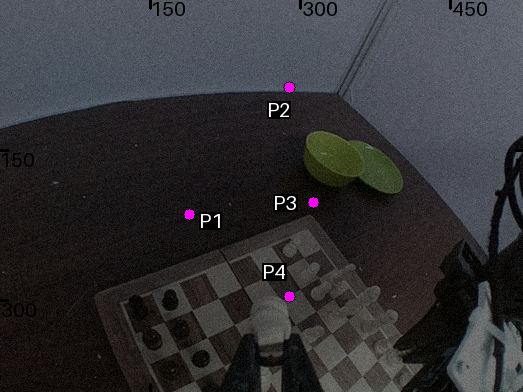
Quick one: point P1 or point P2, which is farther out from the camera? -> point P2
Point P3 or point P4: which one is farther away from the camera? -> point P3
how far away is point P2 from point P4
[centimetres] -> 59.4
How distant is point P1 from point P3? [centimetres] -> 19.4
